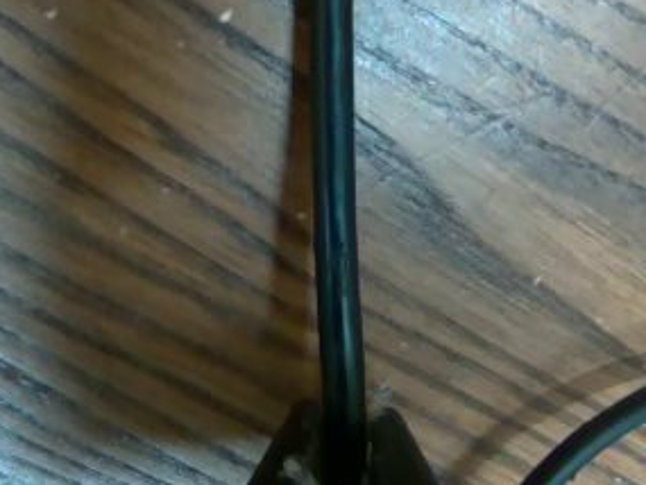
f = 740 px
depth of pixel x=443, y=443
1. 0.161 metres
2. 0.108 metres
2. 0.108 metres
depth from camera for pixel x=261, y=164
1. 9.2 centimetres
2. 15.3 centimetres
1. 9.2 centimetres
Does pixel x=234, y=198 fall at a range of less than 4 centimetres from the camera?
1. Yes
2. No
2. No
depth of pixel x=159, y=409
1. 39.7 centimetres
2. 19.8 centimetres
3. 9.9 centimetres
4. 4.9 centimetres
3. 9.9 centimetres
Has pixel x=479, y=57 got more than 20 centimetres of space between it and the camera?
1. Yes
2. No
2. No
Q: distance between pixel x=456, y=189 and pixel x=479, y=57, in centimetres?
1.7 centimetres
